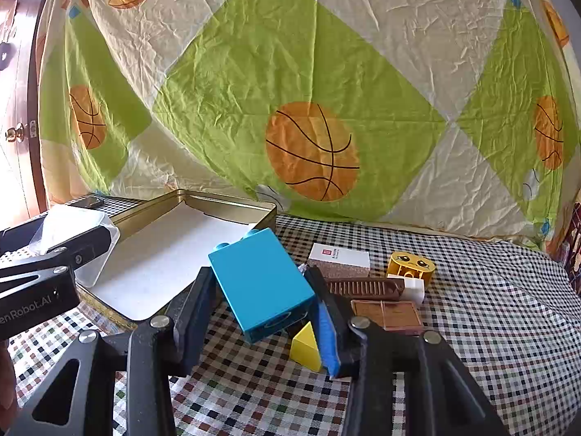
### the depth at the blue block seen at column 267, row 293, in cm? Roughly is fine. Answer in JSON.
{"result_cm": 9}

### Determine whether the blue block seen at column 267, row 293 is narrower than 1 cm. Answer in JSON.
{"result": false}

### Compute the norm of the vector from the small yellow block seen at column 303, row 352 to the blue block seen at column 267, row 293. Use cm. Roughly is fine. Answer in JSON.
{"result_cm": 12}

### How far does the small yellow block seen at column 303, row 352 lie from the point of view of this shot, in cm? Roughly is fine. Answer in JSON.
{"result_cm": 17}

